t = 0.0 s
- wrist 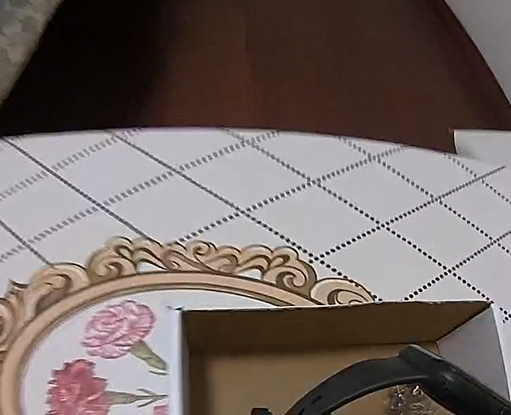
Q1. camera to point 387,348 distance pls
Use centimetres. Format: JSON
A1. {"value_cm": 25.9}

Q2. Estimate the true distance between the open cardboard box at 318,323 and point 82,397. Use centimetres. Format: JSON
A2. {"value_cm": 15.1}

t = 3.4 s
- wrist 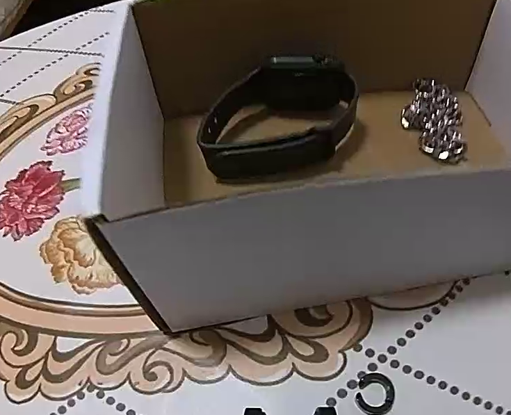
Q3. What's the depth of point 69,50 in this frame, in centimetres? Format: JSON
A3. {"value_cm": 28.1}

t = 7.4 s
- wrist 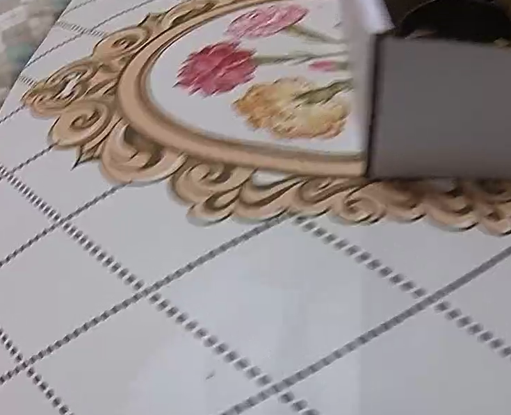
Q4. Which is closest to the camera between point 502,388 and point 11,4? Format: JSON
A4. {"value": "point 502,388"}

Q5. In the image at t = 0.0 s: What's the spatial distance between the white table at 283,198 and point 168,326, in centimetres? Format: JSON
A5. {"value_cm": 12.7}

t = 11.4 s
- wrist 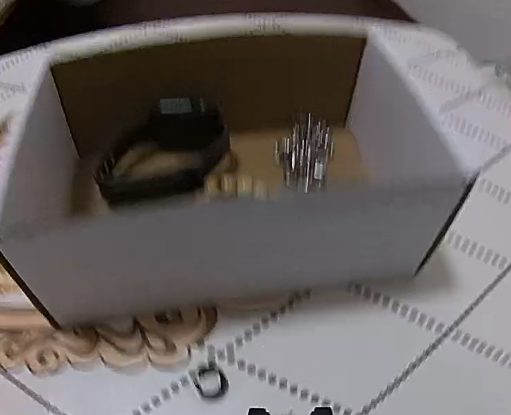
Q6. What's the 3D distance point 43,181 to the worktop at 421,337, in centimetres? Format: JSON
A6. {"value_cm": 18.9}

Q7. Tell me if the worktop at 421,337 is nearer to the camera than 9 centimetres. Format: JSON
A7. {"value": false}

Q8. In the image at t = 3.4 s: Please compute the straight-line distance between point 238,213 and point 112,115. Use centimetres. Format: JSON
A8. {"value_cm": 5.1}

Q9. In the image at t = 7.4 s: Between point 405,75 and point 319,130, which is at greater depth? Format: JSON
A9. {"value": "point 319,130"}

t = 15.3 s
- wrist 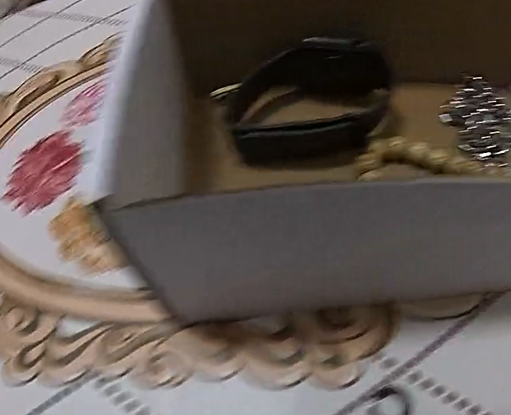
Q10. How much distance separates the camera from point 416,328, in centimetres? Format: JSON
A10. {"value_cm": 13.2}

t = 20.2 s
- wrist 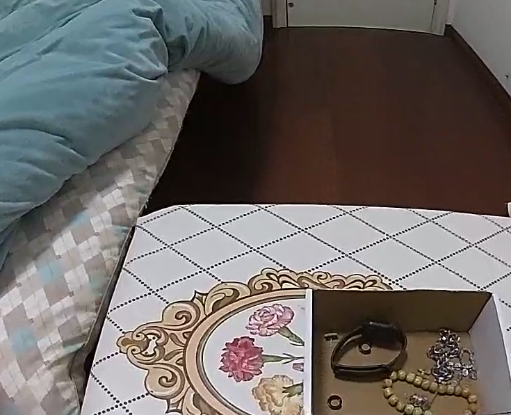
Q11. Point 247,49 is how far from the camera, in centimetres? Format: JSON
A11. {"value_cm": 104.8}

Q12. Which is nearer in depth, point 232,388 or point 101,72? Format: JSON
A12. {"value": "point 232,388"}

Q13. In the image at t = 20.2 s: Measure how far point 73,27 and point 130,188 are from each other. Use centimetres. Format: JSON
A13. {"value_cm": 30.7}

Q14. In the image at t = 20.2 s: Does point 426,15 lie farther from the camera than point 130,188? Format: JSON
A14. {"value": true}

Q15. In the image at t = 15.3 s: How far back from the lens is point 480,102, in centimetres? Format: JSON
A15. {"value_cm": 18.5}

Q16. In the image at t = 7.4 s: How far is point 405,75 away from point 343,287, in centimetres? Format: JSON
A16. {"value_cm": 7.6}

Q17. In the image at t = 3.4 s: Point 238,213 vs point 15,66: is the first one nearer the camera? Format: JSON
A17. {"value": true}

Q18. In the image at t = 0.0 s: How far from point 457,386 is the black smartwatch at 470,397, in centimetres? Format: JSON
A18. {"value_cm": 0.6}

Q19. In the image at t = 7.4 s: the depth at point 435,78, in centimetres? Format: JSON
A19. {"value_cm": 12.4}

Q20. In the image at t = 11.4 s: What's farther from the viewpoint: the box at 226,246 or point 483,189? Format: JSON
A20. {"value": "point 483,189"}

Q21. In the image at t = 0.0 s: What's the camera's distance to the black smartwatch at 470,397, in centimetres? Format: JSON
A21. {"value_cm": 10.8}

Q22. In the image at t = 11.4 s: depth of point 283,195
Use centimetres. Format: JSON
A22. {"value_cm": 13.7}

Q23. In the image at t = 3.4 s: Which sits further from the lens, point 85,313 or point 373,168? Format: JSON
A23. {"value": "point 373,168"}

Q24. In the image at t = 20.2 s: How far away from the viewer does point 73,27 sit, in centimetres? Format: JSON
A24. {"value_cm": 62.4}

